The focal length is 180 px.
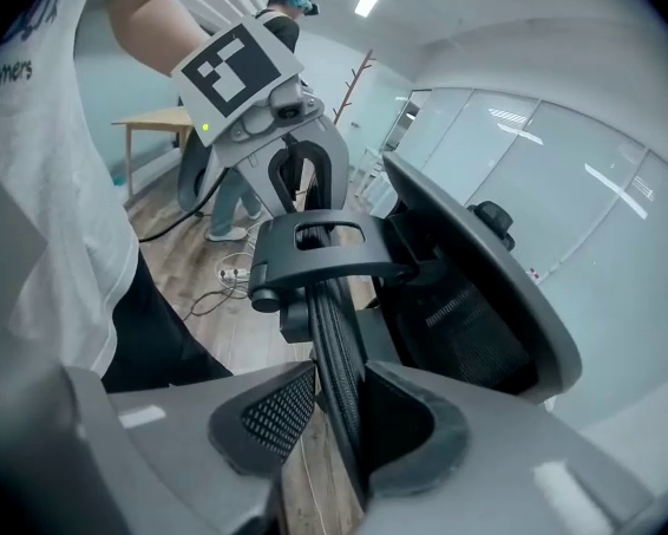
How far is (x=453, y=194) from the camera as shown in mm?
1862

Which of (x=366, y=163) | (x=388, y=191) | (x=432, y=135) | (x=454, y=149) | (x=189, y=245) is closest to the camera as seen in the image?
(x=189, y=245)

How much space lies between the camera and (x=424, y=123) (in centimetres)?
251.1

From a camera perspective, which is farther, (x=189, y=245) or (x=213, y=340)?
(x=189, y=245)

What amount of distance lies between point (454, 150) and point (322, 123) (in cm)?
277.5

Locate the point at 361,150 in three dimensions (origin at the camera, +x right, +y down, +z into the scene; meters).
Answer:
(0.647, -2.900, 3.980)

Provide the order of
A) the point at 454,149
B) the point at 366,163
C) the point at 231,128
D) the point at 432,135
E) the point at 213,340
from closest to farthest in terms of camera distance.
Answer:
1. the point at 231,128
2. the point at 213,340
3. the point at 454,149
4. the point at 432,135
5. the point at 366,163

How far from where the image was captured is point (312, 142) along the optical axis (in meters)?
0.15

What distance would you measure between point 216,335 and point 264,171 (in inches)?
43.85

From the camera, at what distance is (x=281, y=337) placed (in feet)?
3.50

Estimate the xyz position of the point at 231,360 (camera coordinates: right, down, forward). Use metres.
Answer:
(-0.589, 0.520, 0.869)

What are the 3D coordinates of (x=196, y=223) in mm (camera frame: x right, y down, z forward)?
(-1257, -412, 1412)

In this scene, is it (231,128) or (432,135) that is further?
(432,135)

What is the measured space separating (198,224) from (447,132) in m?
3.33

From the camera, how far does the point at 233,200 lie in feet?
3.95

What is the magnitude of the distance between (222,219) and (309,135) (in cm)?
139.4

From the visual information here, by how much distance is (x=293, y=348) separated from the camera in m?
1.04

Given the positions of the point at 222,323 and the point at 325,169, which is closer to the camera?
the point at 325,169

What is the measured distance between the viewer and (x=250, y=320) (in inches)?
42.02

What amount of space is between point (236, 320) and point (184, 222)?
3.668ft

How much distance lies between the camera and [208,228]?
1429 mm

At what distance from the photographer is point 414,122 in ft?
9.13

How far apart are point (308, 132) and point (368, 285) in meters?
1.60
